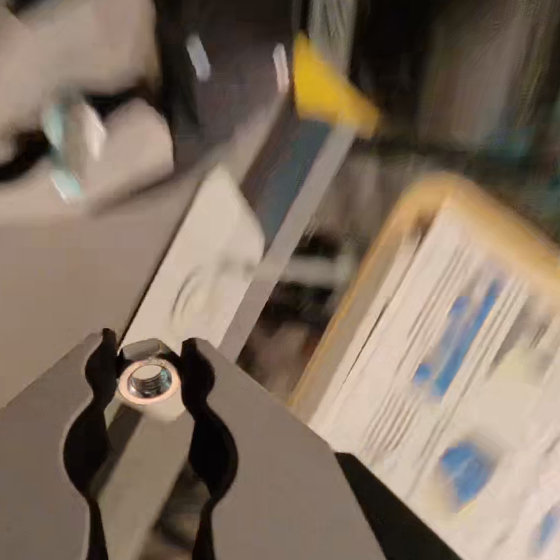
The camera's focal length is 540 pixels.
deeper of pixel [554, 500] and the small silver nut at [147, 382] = Pixel [554, 500]
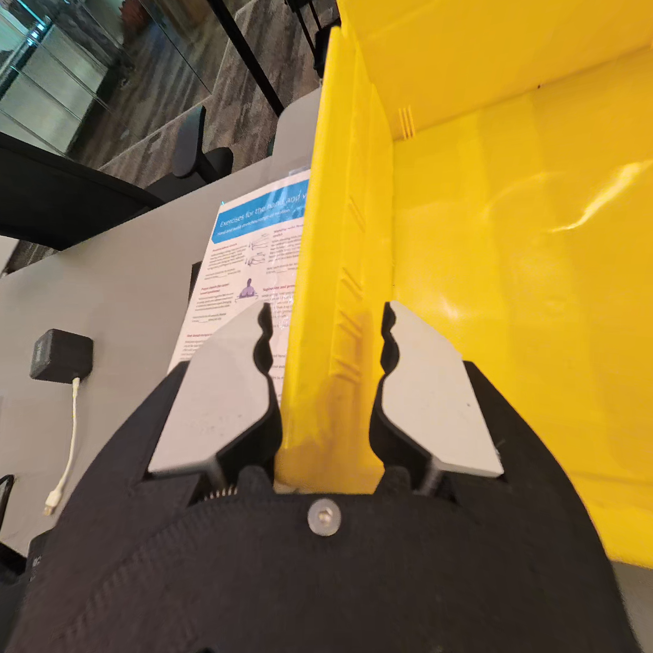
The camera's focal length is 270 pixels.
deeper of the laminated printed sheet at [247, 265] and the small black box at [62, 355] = The small black box
